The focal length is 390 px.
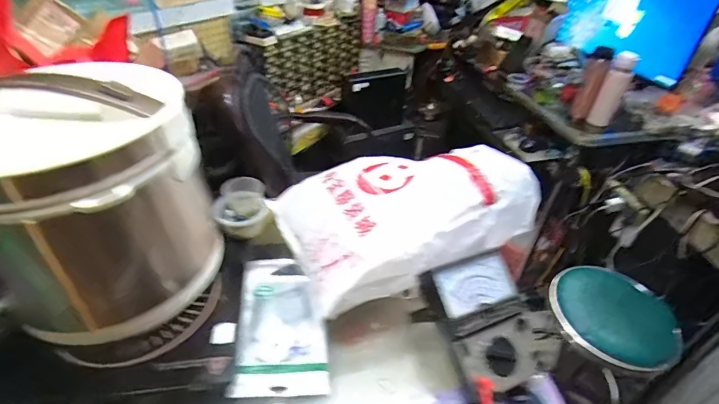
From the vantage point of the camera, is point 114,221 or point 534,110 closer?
point 114,221

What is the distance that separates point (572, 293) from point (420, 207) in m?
0.725

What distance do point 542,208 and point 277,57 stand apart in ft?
3.872

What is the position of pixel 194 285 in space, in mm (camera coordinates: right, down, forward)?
(-221, 112, 528)

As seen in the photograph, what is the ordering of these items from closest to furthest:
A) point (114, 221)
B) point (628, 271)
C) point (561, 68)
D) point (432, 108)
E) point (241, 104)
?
point (114, 221) < point (241, 104) < point (628, 271) < point (561, 68) < point (432, 108)

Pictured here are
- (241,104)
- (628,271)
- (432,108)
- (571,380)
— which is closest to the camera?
(241,104)

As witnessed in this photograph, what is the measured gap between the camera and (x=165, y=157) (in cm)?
40.0

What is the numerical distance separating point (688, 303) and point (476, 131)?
0.853 metres

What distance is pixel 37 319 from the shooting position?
0.432 m

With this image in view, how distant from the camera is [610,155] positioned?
4.038 ft

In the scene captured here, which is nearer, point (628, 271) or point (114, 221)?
point (114, 221)

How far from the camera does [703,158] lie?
43.28 inches

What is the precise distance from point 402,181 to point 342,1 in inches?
58.49

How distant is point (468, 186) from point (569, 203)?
0.926m

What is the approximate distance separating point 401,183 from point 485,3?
1581mm

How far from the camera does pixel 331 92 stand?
1.829 m

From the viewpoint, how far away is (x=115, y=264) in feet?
1.589

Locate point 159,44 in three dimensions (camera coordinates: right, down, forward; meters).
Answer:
(-0.584, -0.458, 1.144)

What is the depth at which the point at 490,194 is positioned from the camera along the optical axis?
584mm

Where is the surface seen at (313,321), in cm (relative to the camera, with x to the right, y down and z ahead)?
(-6.6, 17.1, 56.3)

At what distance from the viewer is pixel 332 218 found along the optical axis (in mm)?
604

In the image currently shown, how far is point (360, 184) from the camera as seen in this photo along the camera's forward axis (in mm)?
621

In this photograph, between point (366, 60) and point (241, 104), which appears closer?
point (241, 104)
